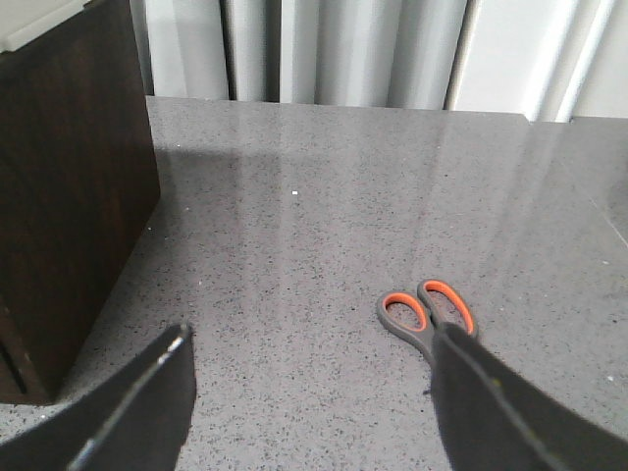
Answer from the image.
The gap from the gripper tips to the scissors located at [430, 318] is around 298 millimeters.
